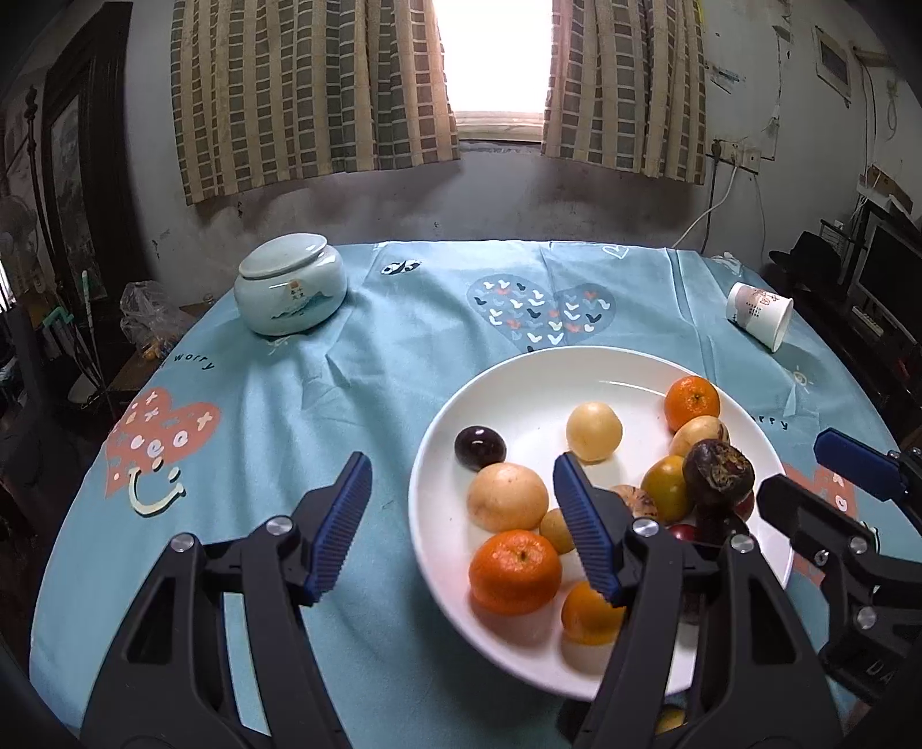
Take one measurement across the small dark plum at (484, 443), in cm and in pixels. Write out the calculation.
Real span ~ 3.0 cm
Endpoints: (455, 455), (502, 437)
Span in pixels = sqrt((502 - 455)**2 + (455 - 437)**2) = 50 px
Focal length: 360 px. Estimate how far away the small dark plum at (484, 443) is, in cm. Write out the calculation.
Depth = focal length * real span / span in pixels = 360 * 3.0 / 50 = 21.6 cm
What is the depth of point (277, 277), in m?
0.324
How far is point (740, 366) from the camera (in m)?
0.291
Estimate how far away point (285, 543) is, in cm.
6.7
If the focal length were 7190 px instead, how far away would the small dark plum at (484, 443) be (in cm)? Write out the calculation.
Depth = focal length * real span / span in pixels = 7190 * 3.0 / 50 = 431.4 cm
